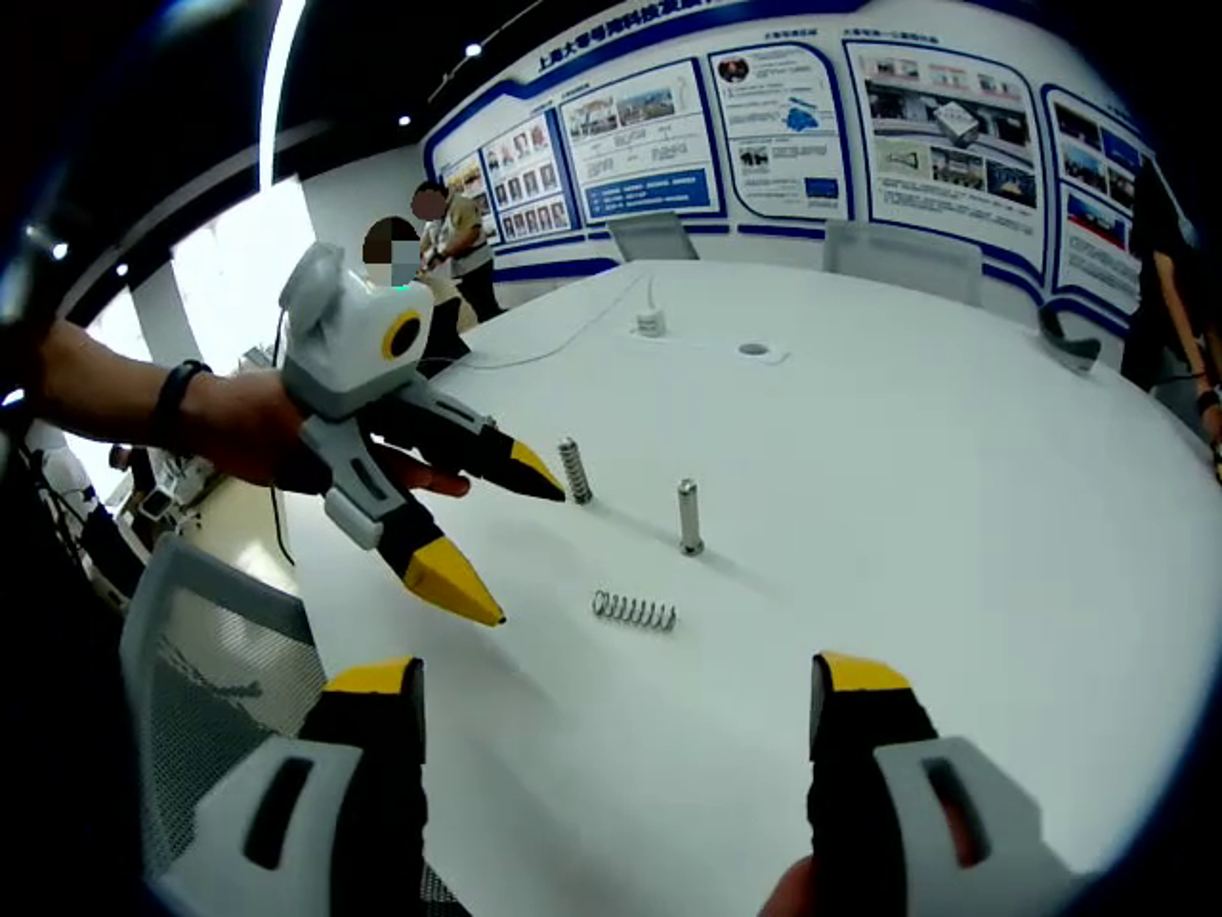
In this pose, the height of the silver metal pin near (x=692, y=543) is 2.2 inches.
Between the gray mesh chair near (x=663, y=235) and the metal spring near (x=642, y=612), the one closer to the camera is the metal spring.
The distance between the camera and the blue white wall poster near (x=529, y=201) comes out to 109.0 inches.
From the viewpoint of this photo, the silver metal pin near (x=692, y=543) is 10.4 inches away.
